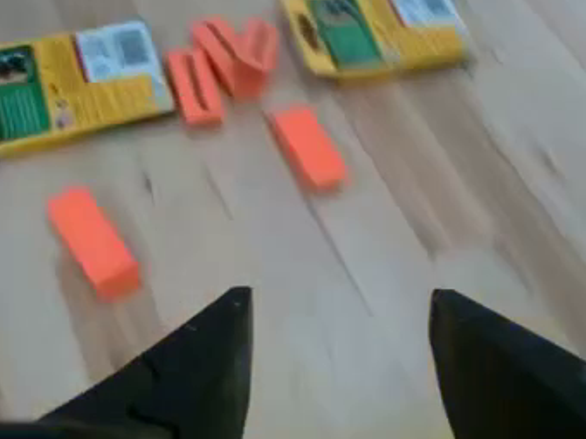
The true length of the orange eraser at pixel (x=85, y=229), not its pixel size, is 59 mm.
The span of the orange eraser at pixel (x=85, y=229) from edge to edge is 21 mm.
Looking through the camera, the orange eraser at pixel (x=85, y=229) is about 266 mm away.
